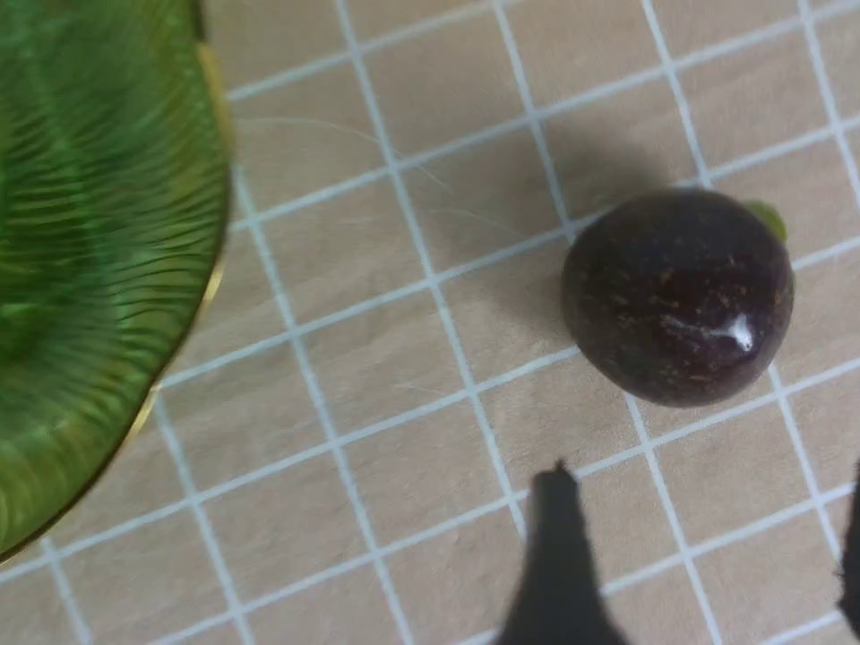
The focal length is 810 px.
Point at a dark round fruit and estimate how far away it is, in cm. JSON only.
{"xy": [678, 296], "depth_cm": 22.8}
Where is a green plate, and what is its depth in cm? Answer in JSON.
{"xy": [103, 224], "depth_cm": 27.1}
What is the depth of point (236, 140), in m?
0.285
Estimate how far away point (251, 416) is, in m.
0.285
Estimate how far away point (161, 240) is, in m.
0.265
